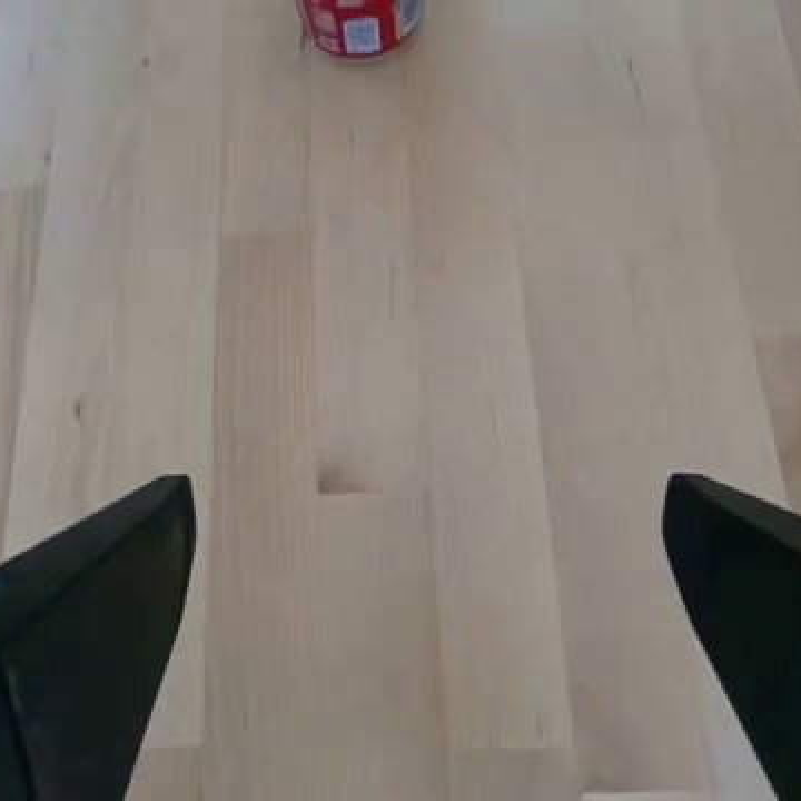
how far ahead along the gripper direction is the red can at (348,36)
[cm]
30.9
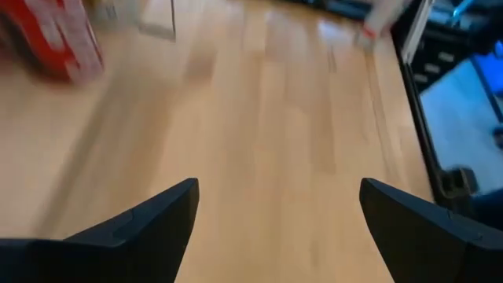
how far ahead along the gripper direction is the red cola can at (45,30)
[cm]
9.5
